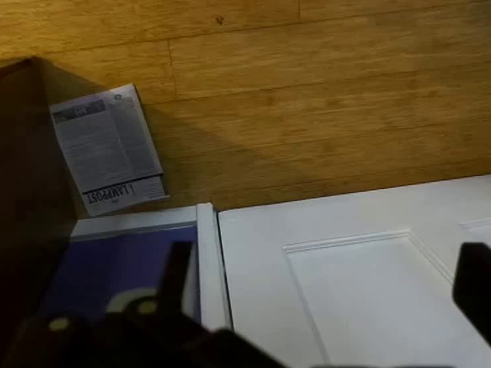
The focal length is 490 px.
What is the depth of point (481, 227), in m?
1.019
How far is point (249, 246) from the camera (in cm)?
103.6
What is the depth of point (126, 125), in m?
1.110
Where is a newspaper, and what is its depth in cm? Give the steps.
Location: (109, 152)
Edges: (90, 94), (126, 207)
Size in pixels = sqrt((126 - 90)^2 + (207 - 94)^2) = 119 px
True size: about 27.9 cm
Depth = focal length * true size / size in pixels = 490 * 27.9 / 119 = 114.9 cm
